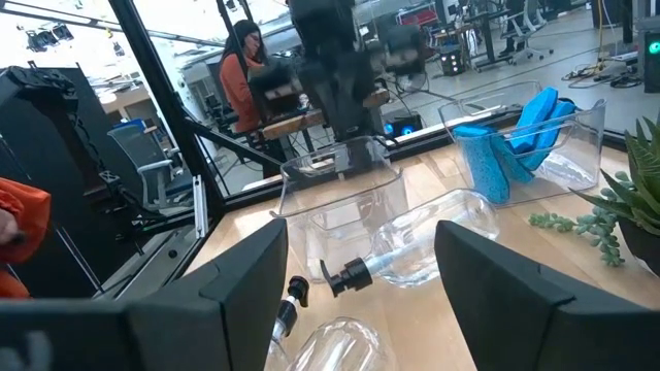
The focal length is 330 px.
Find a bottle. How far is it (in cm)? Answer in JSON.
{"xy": [399, 261], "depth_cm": 35.5}
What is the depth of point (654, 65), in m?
2.932
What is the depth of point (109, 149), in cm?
304.7
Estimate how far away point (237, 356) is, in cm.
6.4
